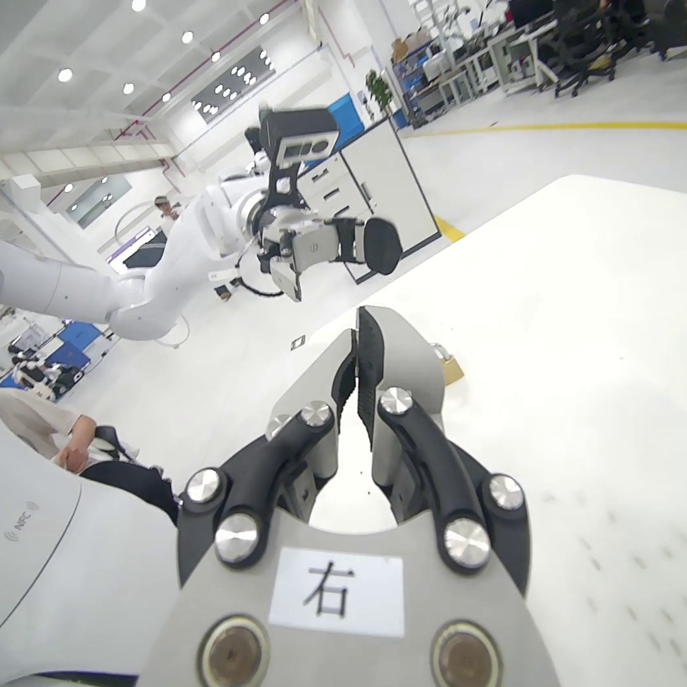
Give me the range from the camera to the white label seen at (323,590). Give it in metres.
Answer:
0.051 metres
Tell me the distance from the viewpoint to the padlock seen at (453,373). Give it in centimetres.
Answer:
36.0 centimetres
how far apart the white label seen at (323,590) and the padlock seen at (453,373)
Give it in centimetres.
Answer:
33.6 centimetres
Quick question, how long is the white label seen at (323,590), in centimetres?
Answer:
2.2 centimetres
